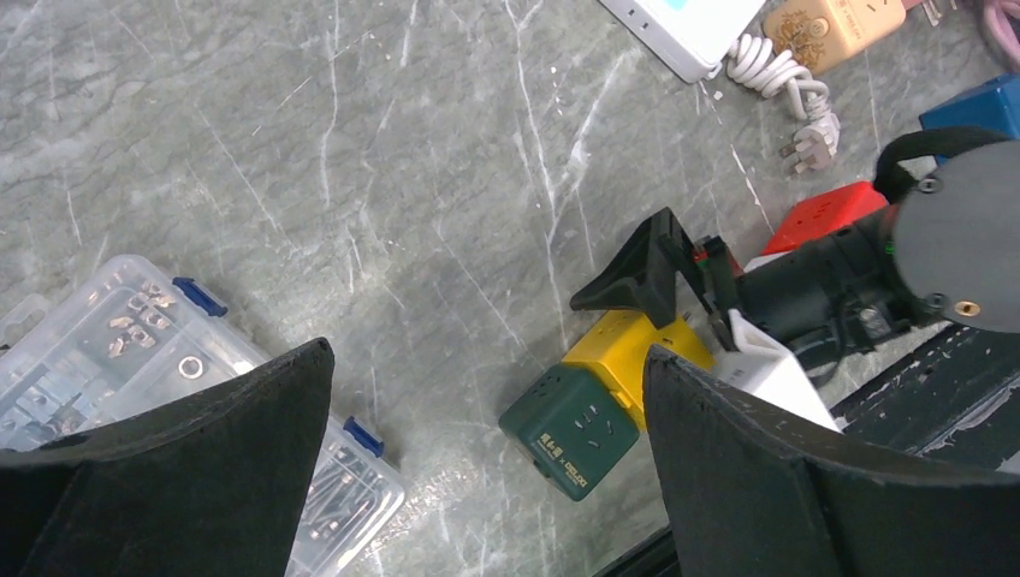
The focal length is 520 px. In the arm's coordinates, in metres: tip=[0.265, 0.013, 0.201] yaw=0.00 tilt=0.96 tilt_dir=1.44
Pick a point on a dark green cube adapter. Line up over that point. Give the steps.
Dark green cube adapter: pixel (568, 423)
Going straight down, the gripper lands at: (442, 334)
Offset right in the picture ≈ 0.068 m
Offset up in the picture ≈ -0.049 m
Picture right, in the arm's axes = (cos(yaw), sin(yaw)) = (cos(0.00), sin(0.00)) = (1.000, 0.000)
Picture up, in the arm's axes = (-sin(yaw), cos(yaw)) = (0.000, 1.000)
Move = offset right × picture right + offset up × picture up = 0.068 × (1.000, 0.000) + (-0.049) × (0.000, 1.000) = (0.068, -0.049) m
Target = tip + move = (0.265, 0.013) + (0.068, -0.049) = (0.333, -0.036) m
Length of the move = √(0.068² + (-0.049)²) = 0.084 m
Lined up already (within 0.02 m)? 0.084 ≥ 0.02, so no
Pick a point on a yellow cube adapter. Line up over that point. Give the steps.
Yellow cube adapter: pixel (610, 349)
Going straight down, the gripper lands at: (442, 334)
Offset right in the picture ≈ 0.090 m
Offset up in the picture ≈ -0.006 m
Picture right, in the arm's axes = (cos(yaw), sin(yaw)) = (cos(0.00), sin(0.00)) = (1.000, 0.000)
Picture up, in the arm's axes = (-sin(yaw), cos(yaw)) = (0.000, 1.000)
Move = offset right × picture right + offset up × picture up = 0.090 × (1.000, 0.000) + (-0.006) × (0.000, 1.000) = (0.090, -0.006) m
Target = tip + move = (0.265, 0.013) + (0.090, -0.006) = (0.355, 0.007) m
Length of the move = √(0.090² + (-0.006)²) = 0.090 m
Lined up already (within 0.02 m)? 0.090 ≥ 0.02, so no
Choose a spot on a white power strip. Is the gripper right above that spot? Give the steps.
White power strip: pixel (688, 29)
Going straight down, the gripper lands at: (442, 334)
Offset right in the picture ≈ 0.157 m
Offset up in the picture ≈ 0.207 m
Picture right, in the arm's axes = (cos(yaw), sin(yaw)) = (cos(0.00), sin(0.00)) = (1.000, 0.000)
Picture up, in the arm's axes = (-sin(yaw), cos(yaw)) = (0.000, 1.000)
Move = offset right × picture right + offset up × picture up = 0.157 × (1.000, 0.000) + 0.207 × (0.000, 1.000) = (0.157, 0.207) m
Target = tip + move = (0.265, 0.013) + (0.157, 0.207) = (0.422, 0.220) m
Length of the move = √(0.157² + 0.207²) = 0.260 m
Lined up (within 0.02 m)? 0.260 ≥ 0.02, so no
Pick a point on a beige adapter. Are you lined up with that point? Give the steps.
Beige adapter: pixel (823, 29)
Going straight down, the gripper lands at: (442, 334)
Offset right in the picture ≈ 0.249 m
Offset up in the picture ≈ 0.210 m
Picture right, in the arm's axes = (cos(yaw), sin(yaw)) = (cos(0.00), sin(0.00)) = (1.000, 0.000)
Picture up, in the arm's axes = (-sin(yaw), cos(yaw)) = (0.000, 1.000)
Move = offset right × picture right + offset up × picture up = 0.249 × (1.000, 0.000) + 0.210 × (0.000, 1.000) = (0.249, 0.210) m
Target = tip + move = (0.265, 0.013) + (0.249, 0.210) = (0.514, 0.223) m
Length of the move = √(0.249² + 0.210²) = 0.326 m
Lined up (within 0.02 m)? 0.326 ≥ 0.02, so no
